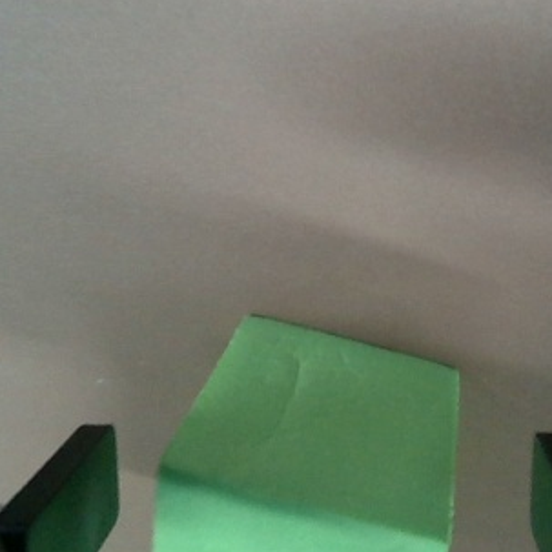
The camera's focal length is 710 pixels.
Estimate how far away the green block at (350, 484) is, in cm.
14.5
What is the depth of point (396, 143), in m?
0.17
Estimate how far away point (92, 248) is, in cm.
19.2
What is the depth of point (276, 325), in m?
0.19
